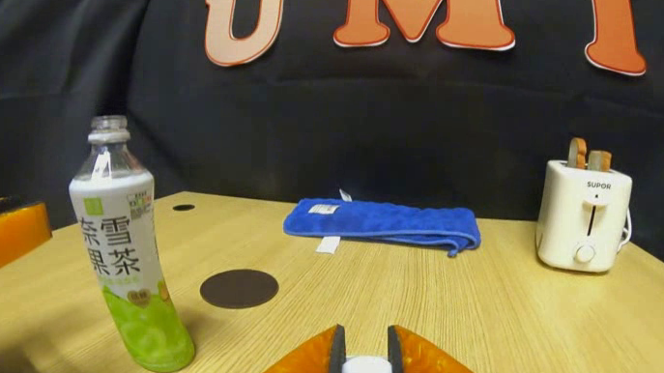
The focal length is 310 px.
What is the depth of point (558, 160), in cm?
49.9
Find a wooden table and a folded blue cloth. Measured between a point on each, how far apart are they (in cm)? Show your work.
Wooden table: pixel (515, 323), depth ≈ 25.2 cm
Folded blue cloth: pixel (383, 223), depth ≈ 50.7 cm
Offset across the image ≈ 14.4 cm
Depth offset = 50.7 - 25.2 = 25.5 cm
Total distance = √(offset across the image² + depth offset²) = √(14.4² + 25.5²) = 29.3 cm
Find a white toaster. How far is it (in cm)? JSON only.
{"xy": [584, 215], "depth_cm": 32.6}
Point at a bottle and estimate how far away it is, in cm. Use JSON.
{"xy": [129, 265], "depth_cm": 13.5}
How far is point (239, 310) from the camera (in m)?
0.27
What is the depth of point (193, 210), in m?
0.63
